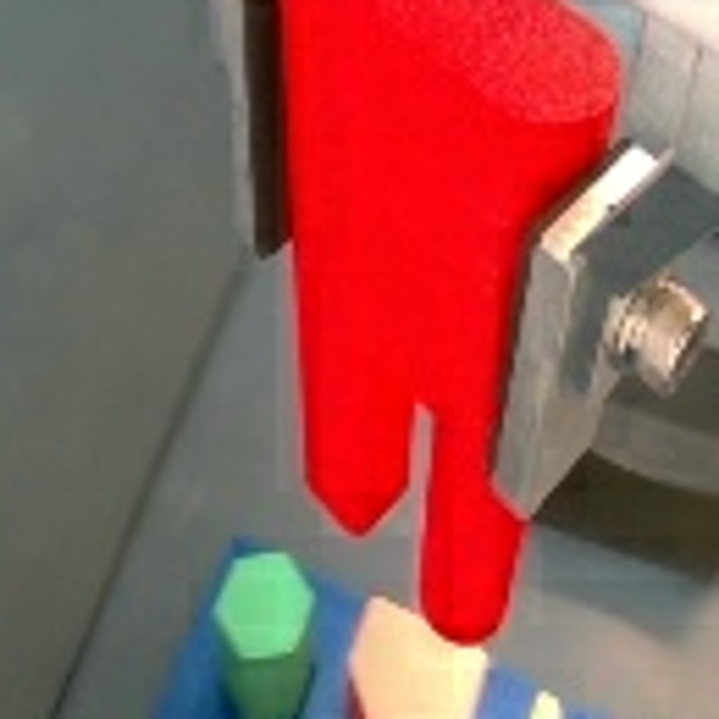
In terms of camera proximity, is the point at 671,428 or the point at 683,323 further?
the point at 671,428

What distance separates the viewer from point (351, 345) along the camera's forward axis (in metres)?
0.16

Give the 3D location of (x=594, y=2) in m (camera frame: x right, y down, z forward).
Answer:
(0.166, -0.187, 0.638)

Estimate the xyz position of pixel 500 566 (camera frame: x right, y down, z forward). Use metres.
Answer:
(0.028, 0.031, 0.168)

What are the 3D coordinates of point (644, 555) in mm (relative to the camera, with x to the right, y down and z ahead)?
(164, 85, 494)

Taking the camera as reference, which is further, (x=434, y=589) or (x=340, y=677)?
(x=340, y=677)

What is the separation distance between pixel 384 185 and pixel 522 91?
2.7 centimetres

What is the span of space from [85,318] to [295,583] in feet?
0.65

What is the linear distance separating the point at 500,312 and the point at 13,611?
0.36 m

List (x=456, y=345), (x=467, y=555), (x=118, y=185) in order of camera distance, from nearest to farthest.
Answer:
(x=456, y=345) → (x=467, y=555) → (x=118, y=185)

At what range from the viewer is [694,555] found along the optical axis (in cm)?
48.1

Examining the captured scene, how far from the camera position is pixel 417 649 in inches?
13.76

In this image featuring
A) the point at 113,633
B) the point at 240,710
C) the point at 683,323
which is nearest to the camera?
the point at 683,323

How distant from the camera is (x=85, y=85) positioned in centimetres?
51.5

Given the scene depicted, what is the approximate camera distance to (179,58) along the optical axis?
579 mm

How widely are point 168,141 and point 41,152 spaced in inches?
3.69

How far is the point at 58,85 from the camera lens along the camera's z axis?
0.50 m

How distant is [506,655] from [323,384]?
1.059ft

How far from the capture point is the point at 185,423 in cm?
52.7

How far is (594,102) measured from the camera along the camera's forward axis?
4.49 inches

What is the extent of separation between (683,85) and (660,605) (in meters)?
0.42

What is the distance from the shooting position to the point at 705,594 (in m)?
0.49

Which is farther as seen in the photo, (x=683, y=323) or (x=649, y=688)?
(x=649, y=688)
